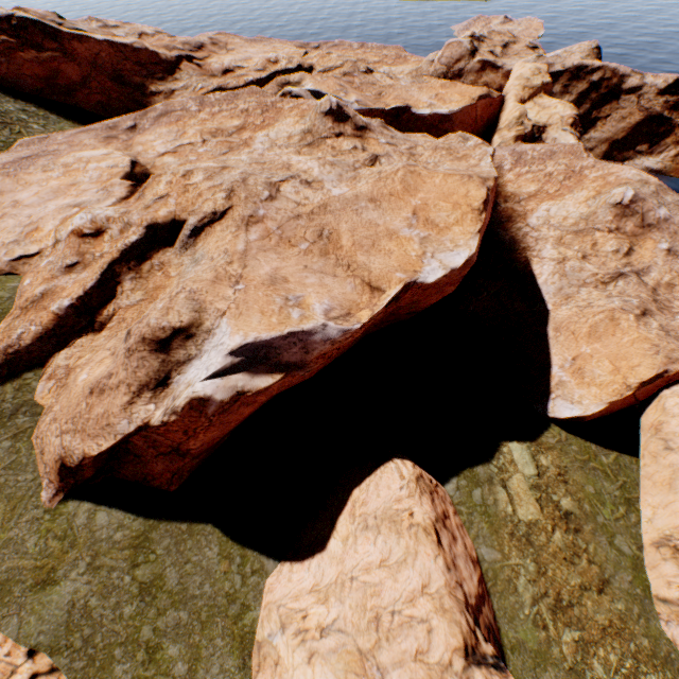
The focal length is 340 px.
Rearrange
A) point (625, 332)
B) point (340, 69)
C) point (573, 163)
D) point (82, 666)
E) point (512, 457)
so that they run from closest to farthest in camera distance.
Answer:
point (82, 666) < point (512, 457) < point (625, 332) < point (573, 163) < point (340, 69)

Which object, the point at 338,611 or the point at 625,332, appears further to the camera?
the point at 625,332

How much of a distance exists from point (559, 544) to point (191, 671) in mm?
17209

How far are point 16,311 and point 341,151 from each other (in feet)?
85.2

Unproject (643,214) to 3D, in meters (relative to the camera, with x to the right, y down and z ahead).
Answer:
(24.58, -10.08, 27.45)

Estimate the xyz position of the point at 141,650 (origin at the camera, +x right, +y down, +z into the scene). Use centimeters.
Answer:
(-687, 1081, 1178)

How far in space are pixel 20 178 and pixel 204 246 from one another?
16.8 meters

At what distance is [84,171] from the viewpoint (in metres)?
25.3

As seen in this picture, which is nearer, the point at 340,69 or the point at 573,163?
the point at 573,163

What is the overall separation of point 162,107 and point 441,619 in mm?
44916

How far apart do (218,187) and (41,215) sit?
38.1 ft

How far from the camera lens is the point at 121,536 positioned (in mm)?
13562

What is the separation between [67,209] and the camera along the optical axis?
72.8 feet

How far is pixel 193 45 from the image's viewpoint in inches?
1982

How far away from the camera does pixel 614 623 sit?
1530 centimetres

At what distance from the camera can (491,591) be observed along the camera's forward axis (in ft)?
50.0

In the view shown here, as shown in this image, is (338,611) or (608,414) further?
(608,414)

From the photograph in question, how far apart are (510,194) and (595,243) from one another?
9926 mm

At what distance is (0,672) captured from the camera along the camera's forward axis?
10.4m

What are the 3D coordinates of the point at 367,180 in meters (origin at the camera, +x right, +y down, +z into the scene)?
(2.01, -11.33, 24.25)

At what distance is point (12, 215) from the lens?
2186cm

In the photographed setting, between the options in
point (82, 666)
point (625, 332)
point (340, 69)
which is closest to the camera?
point (82, 666)

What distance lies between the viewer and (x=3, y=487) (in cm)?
1381
